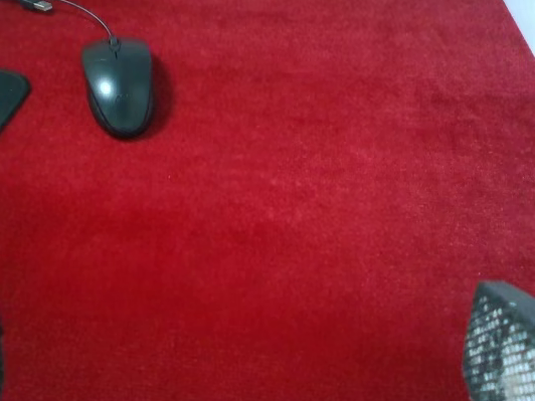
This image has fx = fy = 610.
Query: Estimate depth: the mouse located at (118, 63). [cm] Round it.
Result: 49 centimeters.
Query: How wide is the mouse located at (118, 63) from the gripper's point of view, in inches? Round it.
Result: 2 inches.
